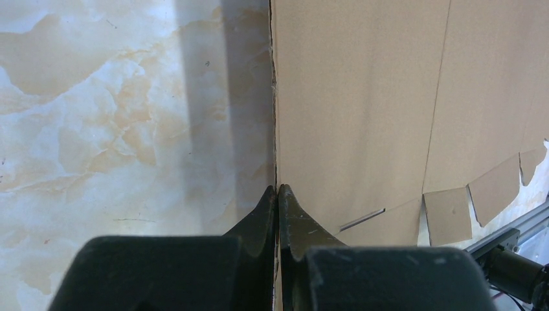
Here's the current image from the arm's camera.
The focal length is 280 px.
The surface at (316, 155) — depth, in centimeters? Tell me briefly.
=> The surface at (316, 155) appears at a camera distance of 20.5 centimeters.
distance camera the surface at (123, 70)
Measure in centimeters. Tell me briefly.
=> Along the camera's viewing axis, the surface at (123, 70) is 12.9 centimeters out.
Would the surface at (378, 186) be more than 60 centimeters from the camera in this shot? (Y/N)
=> N
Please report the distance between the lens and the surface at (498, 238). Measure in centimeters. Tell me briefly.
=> The distance from the camera to the surface at (498, 238) is 46.4 centimeters.
